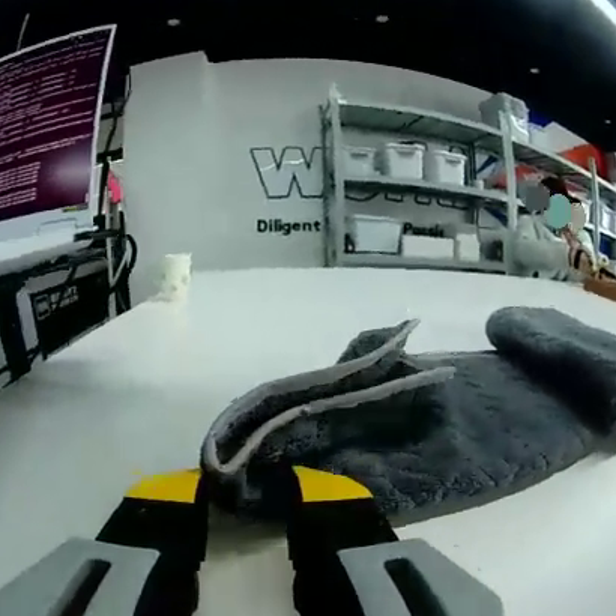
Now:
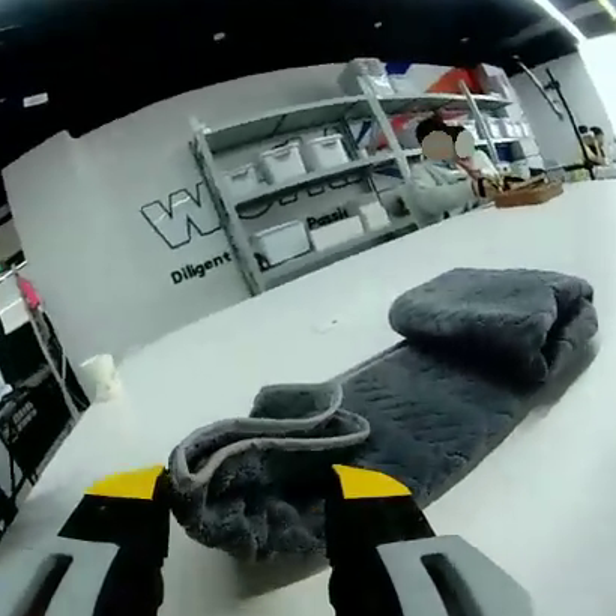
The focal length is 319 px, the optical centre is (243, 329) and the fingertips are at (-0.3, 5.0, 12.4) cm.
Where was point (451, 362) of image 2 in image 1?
[538, 381]
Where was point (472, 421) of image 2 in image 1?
[554, 435]
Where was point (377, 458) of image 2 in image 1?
[469, 433]
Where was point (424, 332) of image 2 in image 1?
[523, 345]
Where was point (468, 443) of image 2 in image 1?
[550, 451]
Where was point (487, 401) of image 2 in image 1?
[567, 424]
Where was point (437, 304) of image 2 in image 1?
[536, 327]
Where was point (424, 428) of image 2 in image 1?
[512, 425]
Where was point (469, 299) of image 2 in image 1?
[566, 334]
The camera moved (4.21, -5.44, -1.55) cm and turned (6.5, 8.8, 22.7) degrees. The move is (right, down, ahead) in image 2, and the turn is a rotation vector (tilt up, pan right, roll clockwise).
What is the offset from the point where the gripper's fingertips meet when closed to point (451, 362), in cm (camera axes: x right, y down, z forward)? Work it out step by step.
Match in image 1: (538, 381)
Lens distortion: too large to triangulate
Estimated depth: about 22.4 cm
Right of the camera: about 17.4 cm
Down from the camera: about 2.8 cm
Offset = (right, down, depth) - fingertips = (17.4, 2.8, 22.4) - (-0.3, 5.0, 12.4) = (17.7, -2.2, 10.0) cm
Between the fingers? no
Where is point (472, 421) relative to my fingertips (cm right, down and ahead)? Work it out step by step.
Match in image 1: (554, 435)
Lens distortion: too large to triangulate
Estimated depth: about 16.0 cm
Right of the camera: about 14.8 cm
Down from the camera: about 5.9 cm
Offset = (right, down, depth) - fingertips = (14.8, 5.9, 16.0) - (-0.3, 5.0, 12.4) = (15.1, 0.9, 3.6) cm
Between the fingers? no
